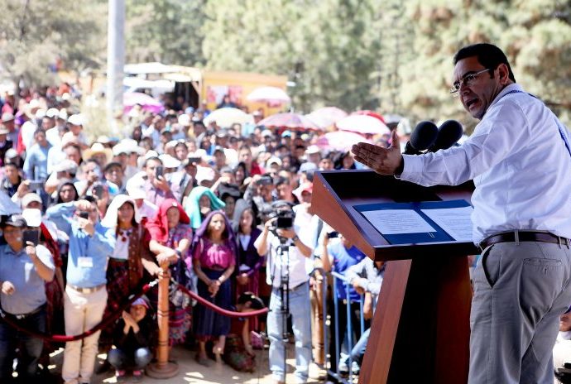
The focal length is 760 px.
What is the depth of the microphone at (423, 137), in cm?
303.3
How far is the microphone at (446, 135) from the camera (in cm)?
320.3
